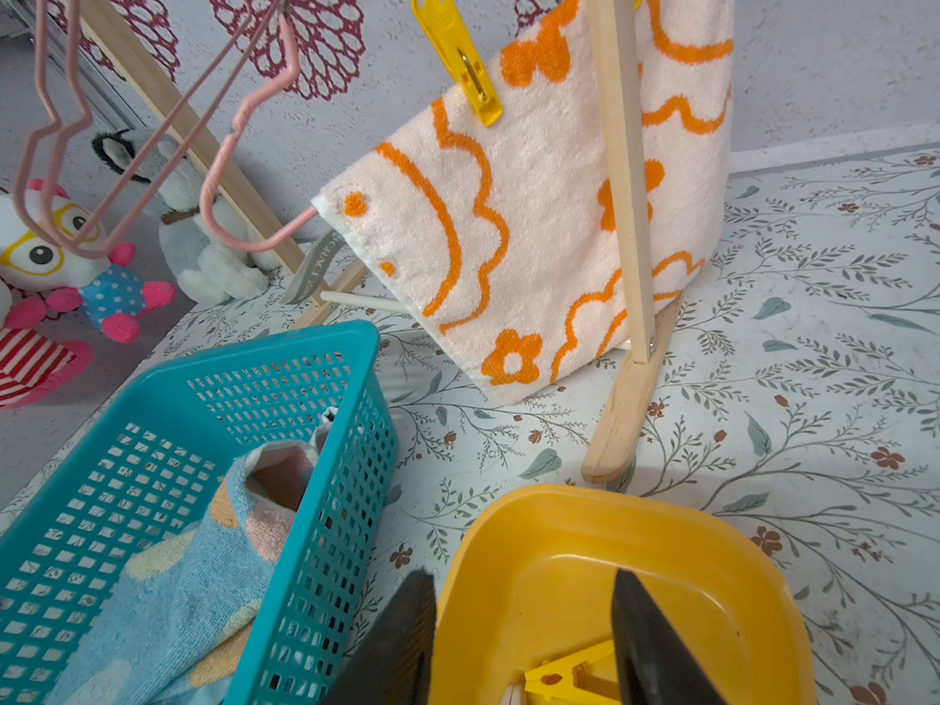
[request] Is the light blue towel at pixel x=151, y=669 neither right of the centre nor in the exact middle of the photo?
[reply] yes
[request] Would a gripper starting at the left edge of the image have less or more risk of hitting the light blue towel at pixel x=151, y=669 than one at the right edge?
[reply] more
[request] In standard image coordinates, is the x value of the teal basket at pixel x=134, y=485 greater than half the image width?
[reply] no
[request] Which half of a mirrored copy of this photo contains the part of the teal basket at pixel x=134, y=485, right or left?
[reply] right
